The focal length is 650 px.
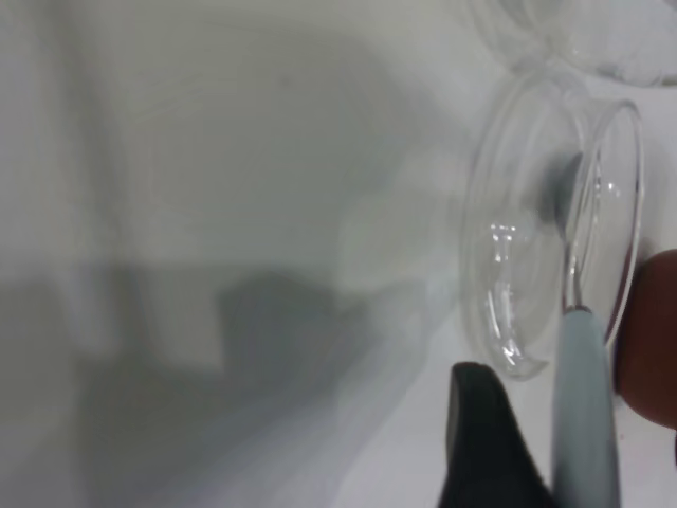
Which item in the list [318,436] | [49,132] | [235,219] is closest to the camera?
[49,132]

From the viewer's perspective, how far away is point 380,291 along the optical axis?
0.454 feet

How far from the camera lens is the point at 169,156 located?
0.290 ft

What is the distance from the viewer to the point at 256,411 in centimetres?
11.2

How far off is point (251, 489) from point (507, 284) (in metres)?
0.110

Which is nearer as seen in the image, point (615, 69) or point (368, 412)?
point (368, 412)

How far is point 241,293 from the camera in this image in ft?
0.341

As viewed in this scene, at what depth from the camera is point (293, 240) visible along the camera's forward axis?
113mm

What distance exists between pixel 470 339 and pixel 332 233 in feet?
0.246

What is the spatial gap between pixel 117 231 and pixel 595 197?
0.705ft

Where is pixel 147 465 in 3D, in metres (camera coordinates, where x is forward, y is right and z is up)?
(0.094, -0.028, -0.029)

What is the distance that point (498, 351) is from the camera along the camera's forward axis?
19.9 cm

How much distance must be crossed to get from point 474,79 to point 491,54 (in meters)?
0.011

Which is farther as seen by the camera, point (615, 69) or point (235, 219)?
point (615, 69)

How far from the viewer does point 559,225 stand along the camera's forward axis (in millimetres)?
226

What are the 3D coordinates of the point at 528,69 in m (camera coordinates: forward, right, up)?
(0.186, 0.052, 0.055)

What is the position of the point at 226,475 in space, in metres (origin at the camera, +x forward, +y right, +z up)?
(0.108, -0.020, -0.036)

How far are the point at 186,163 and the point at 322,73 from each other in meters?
0.033

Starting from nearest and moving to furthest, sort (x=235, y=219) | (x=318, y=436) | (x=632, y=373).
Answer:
(x=235, y=219) < (x=318, y=436) < (x=632, y=373)

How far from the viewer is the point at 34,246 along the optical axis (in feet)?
0.247

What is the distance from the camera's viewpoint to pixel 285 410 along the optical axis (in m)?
0.118

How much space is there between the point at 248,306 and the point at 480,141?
8.8 cm
